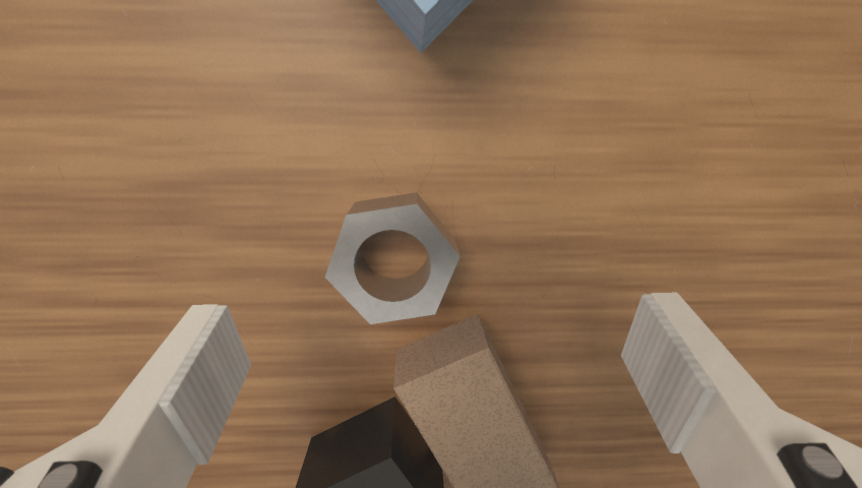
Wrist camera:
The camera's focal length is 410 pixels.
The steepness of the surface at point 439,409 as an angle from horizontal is 0°.
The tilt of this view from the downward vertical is 18°.
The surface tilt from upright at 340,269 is 90°.
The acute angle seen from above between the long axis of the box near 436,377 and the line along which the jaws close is 66°.
